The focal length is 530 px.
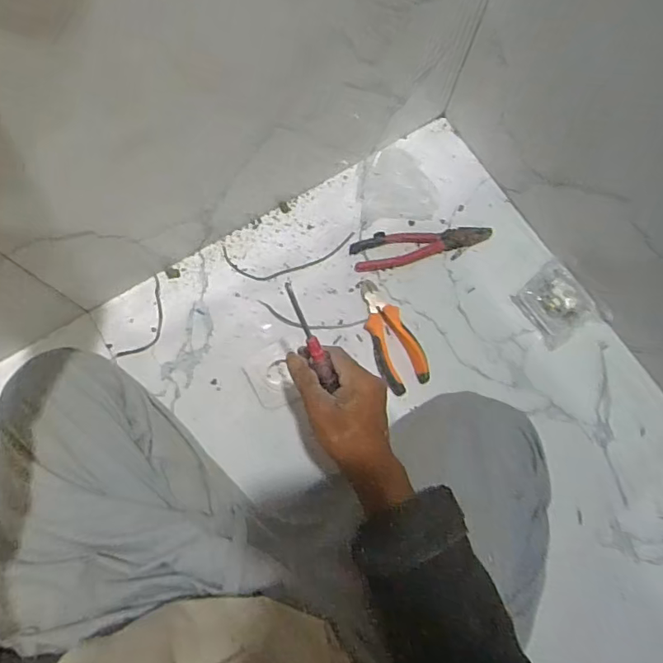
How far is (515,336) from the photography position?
71.7cm

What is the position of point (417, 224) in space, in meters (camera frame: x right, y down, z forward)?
(0.121, -0.150, 0.741)

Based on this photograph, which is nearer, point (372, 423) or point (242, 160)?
point (372, 423)

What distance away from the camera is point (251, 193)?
700 millimetres

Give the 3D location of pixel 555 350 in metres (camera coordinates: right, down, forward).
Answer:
(0.302, 0.026, 0.711)

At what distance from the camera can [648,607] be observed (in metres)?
0.725

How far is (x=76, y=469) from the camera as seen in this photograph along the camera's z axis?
504 millimetres

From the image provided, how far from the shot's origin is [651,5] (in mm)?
564

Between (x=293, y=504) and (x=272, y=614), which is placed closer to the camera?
(x=272, y=614)

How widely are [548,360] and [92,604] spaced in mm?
601

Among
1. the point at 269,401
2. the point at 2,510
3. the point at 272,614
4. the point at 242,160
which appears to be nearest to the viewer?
the point at 272,614

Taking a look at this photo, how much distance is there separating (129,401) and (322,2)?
433mm

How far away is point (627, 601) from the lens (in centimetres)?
72.2

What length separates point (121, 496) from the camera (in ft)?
1.683

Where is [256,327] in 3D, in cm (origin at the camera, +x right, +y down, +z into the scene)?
(-9.9, -0.5, 69.6)

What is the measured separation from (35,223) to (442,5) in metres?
0.460

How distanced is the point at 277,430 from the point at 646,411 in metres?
0.498

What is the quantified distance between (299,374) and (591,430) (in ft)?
1.386

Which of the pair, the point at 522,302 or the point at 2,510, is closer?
the point at 2,510

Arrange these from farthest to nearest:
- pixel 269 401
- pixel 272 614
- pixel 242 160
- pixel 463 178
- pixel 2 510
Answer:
pixel 463 178, pixel 269 401, pixel 242 160, pixel 2 510, pixel 272 614

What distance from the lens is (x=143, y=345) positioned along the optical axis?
0.687 meters

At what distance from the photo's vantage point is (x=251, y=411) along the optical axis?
66.8cm

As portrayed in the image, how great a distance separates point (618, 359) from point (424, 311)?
26.5 centimetres
